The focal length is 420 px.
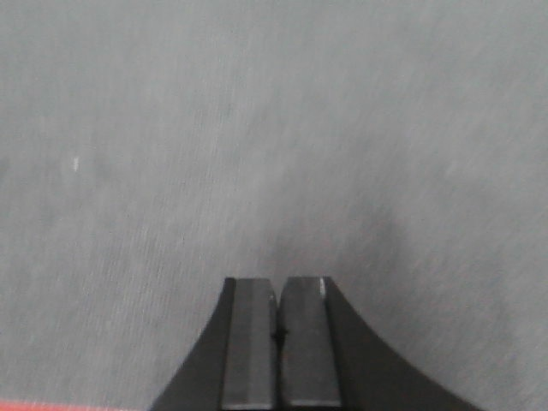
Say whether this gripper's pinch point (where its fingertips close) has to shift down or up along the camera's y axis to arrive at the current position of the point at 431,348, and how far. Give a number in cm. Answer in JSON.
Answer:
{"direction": "down", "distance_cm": 4.3}

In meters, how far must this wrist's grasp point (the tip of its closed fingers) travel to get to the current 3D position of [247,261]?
0.102

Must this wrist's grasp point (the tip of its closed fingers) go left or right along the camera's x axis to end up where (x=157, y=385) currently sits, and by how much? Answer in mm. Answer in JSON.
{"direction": "left", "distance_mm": 55}

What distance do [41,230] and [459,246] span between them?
0.225m

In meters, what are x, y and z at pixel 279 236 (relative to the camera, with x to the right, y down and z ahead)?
(0.003, 0.025, 0.226)

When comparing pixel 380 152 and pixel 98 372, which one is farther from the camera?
pixel 380 152

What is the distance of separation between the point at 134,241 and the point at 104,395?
0.246ft

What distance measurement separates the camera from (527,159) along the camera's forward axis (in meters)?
0.228

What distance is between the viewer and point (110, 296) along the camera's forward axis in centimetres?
21.9

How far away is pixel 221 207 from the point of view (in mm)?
235

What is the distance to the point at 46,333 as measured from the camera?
8.45 inches

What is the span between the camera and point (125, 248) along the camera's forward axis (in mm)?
229

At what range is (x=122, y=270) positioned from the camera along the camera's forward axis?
0.737ft

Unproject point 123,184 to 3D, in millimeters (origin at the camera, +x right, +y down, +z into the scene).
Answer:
(-87, -4, 245)

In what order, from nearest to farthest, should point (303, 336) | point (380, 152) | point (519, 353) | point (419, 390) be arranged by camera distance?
point (419, 390) → point (303, 336) → point (519, 353) → point (380, 152)

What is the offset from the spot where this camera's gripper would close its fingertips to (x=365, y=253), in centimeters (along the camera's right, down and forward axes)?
(4.7, 0.3, 9.9)

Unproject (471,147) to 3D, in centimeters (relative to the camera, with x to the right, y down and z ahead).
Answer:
(10.9, -2.4, 23.5)

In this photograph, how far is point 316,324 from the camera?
4.31 inches

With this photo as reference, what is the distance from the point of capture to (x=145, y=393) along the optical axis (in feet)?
0.652

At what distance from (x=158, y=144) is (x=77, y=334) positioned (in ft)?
0.366

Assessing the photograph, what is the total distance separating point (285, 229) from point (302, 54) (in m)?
0.118

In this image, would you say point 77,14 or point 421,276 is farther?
point 77,14

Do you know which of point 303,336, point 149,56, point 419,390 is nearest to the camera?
point 419,390

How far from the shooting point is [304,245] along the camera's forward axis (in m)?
0.223

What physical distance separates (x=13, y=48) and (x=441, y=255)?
0.305 meters

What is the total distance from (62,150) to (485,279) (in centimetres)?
24.6
